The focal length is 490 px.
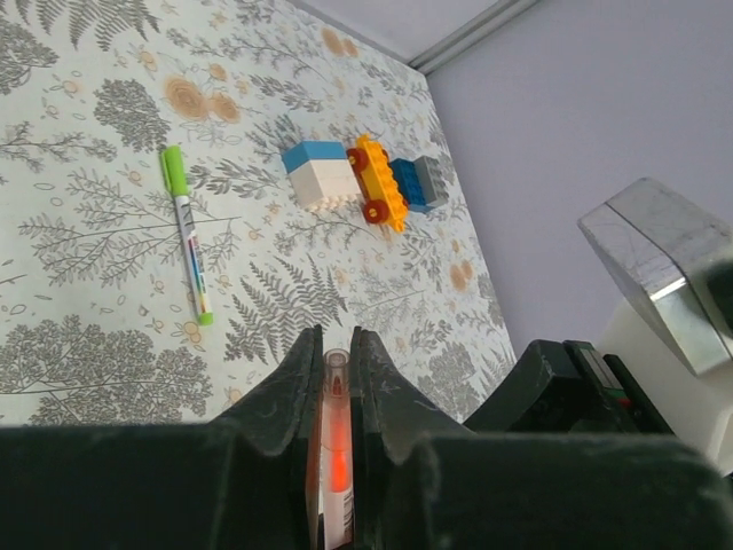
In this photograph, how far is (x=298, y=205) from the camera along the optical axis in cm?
48.3

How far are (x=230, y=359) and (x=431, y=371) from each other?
275mm

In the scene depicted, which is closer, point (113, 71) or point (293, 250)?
point (113, 71)

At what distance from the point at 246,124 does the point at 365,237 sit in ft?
0.58

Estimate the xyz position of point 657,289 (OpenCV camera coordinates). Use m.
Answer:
(0.068, 0.003, 0.117)

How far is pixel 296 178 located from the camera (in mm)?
481

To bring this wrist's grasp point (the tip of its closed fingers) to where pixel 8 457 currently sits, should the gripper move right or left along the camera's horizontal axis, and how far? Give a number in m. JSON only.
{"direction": "left", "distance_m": 0.017}

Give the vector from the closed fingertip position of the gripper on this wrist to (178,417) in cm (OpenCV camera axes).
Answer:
(-11.8, 7.4, 17.1)

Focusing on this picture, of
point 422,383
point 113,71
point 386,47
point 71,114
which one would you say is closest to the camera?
point 71,114

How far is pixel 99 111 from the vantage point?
0.34 metres

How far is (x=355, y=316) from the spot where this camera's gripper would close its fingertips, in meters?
0.35

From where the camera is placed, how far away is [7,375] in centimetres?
25.4

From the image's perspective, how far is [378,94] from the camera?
0.69 metres

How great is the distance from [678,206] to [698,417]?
0.06 m

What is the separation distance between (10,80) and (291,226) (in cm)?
23.7

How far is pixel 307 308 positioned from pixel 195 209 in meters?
0.13

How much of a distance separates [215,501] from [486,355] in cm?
69.4

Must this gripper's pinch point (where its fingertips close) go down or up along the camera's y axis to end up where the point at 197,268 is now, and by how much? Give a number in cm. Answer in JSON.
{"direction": "up", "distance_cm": 2.5}

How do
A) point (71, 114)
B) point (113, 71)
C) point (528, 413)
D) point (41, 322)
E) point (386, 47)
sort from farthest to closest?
1. point (386, 47)
2. point (113, 71)
3. point (71, 114)
4. point (41, 322)
5. point (528, 413)

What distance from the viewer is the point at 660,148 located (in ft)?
2.20

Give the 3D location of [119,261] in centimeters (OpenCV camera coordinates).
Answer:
(-16.5, -0.9, 32.3)

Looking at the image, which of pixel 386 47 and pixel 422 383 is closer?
pixel 422 383

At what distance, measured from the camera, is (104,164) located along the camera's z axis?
1.104ft

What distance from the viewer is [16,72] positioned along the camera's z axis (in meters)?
0.31

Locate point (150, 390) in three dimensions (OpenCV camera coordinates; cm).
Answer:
(-13.9, 7.4, 31.1)

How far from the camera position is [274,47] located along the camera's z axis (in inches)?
21.11

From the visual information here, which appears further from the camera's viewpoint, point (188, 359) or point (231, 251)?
point (231, 251)
